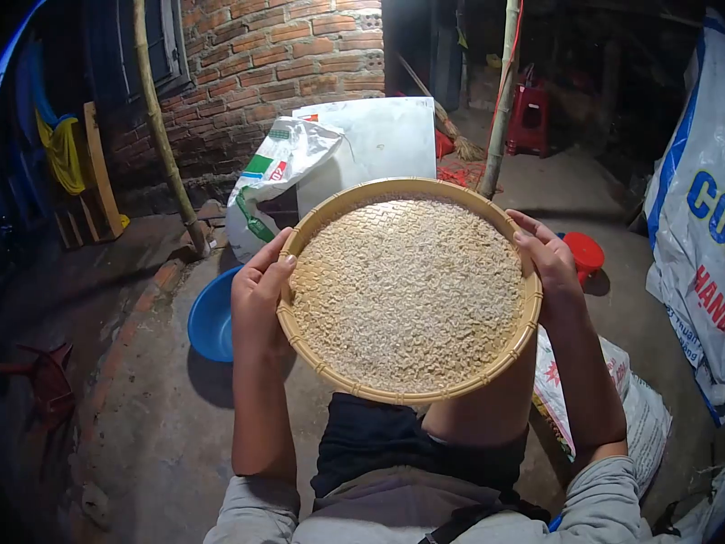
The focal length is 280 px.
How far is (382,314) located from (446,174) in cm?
142.7

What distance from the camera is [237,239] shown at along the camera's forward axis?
105.5 centimetres

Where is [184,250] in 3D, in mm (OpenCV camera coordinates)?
(-882, -102, 1177)

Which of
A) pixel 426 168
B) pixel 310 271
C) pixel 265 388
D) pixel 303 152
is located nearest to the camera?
pixel 265 388

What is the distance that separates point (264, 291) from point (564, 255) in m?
0.30

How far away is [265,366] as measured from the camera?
0.25 meters

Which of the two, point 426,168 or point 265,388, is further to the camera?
point 426,168

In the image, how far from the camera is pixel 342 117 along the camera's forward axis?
1061 millimetres

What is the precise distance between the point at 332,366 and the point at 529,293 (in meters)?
0.20

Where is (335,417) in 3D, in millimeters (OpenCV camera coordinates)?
(-52, 271, 470)

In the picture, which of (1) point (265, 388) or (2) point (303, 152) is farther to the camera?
(2) point (303, 152)

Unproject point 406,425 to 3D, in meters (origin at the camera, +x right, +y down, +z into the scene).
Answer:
(0.074, 0.264, 0.423)

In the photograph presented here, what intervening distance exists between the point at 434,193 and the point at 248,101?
4.013ft

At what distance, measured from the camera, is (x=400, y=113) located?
1.04 metres

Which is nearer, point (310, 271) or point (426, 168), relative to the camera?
point (310, 271)

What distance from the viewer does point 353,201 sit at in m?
0.35

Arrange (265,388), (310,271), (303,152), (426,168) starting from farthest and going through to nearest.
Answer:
1. (426,168)
2. (303,152)
3. (310,271)
4. (265,388)

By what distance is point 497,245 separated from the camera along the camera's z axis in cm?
28.7

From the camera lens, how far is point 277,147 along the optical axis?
104.8cm

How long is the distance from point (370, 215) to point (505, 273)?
0.17 meters

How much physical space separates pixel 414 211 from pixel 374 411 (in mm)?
343

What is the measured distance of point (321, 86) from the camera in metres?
1.03

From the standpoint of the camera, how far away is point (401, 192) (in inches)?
13.88
